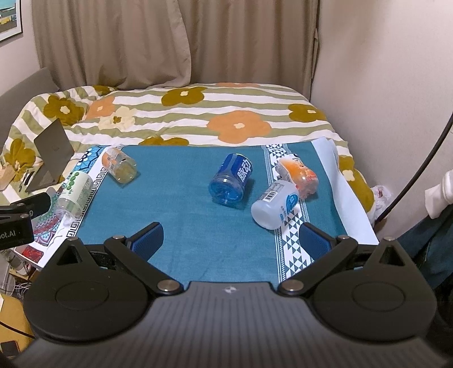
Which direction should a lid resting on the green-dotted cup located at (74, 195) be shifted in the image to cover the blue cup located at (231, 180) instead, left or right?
right

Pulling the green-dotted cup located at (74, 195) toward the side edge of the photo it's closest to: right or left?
left

